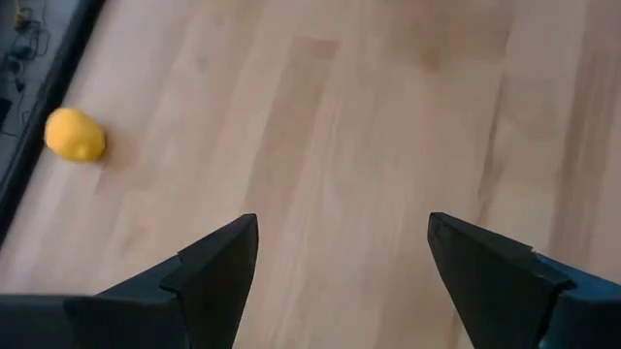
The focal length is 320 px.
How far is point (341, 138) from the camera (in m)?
0.27
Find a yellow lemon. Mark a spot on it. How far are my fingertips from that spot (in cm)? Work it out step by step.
Where the fingertips would meet: at (342, 232), depth ~ 11.0 cm
Yellow lemon: at (74, 134), depth ~ 32.6 cm
Ahead = object depth - fingertip depth = 32.6 - 11.0 = 21.6 cm
Right of the fingertips ~ -26.0 cm
Down from the fingertips ~ -6.5 cm
Total distance = sqrt(ahead**2 + right**2 + down**2) = sqrt(21.6**2 + (-26.0)**2 + (-6.5)**2) = 34.4 cm
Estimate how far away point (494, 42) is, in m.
0.26
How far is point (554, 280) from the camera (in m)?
0.06
